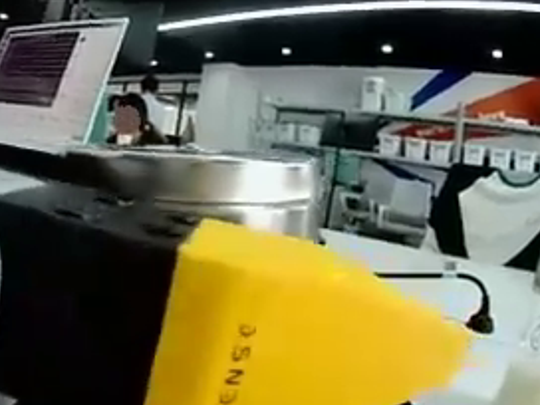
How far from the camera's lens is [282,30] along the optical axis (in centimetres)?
533.2

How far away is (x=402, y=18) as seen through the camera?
4.611 m

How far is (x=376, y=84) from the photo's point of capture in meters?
5.183

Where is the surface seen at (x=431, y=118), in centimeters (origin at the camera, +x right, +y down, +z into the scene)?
(203.8, -97.9, 487.6)

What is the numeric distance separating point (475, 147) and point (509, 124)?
52.6cm

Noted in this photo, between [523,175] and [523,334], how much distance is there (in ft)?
2.620

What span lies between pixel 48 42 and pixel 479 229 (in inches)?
46.10

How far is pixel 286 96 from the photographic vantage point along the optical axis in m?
5.697

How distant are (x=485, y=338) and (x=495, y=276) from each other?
44.1 centimetres

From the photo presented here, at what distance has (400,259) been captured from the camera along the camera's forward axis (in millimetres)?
884

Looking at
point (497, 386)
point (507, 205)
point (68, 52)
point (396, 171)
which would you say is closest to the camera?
point (497, 386)

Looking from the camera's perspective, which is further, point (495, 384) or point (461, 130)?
point (461, 130)

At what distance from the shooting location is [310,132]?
5.513 metres

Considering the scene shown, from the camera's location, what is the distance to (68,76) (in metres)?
0.648

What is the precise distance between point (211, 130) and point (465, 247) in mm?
4741

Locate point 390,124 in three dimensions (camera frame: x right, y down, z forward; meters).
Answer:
(1.583, -0.972, 5.248)

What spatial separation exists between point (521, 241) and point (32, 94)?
1.205 meters

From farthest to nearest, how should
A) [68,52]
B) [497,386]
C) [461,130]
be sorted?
[461,130] > [68,52] > [497,386]

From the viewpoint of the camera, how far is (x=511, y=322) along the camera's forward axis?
19.13 inches

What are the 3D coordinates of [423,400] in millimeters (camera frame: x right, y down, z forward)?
(122, 147, 277)

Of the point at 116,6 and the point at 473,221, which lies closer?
the point at 473,221

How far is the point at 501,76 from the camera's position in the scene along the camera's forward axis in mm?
4642
